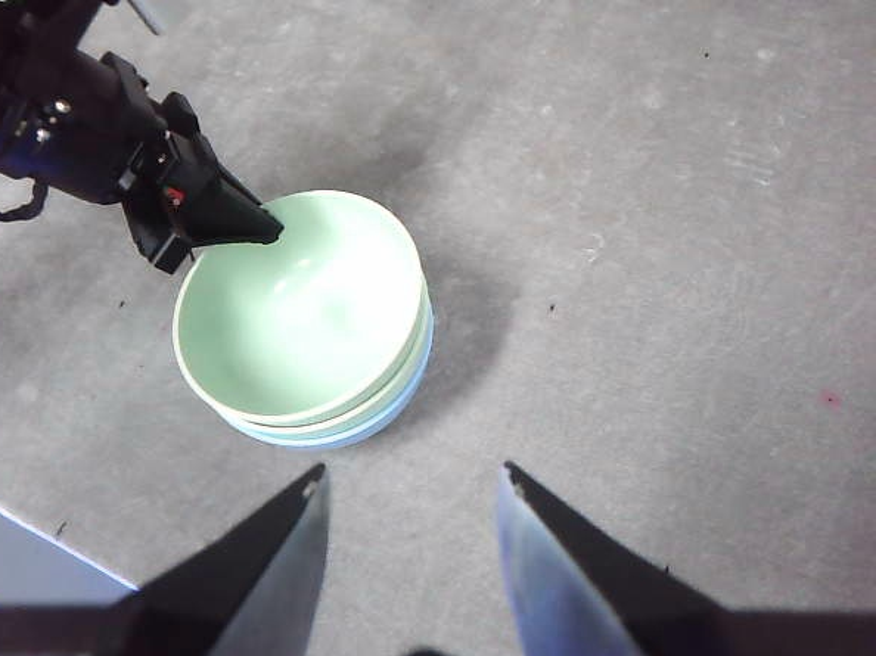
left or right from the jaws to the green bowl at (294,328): Left
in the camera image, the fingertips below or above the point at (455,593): Above
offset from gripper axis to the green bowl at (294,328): Left 0.07 m, then down 0.06 m
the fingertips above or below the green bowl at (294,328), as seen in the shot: Below
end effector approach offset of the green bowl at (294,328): 0.27 m
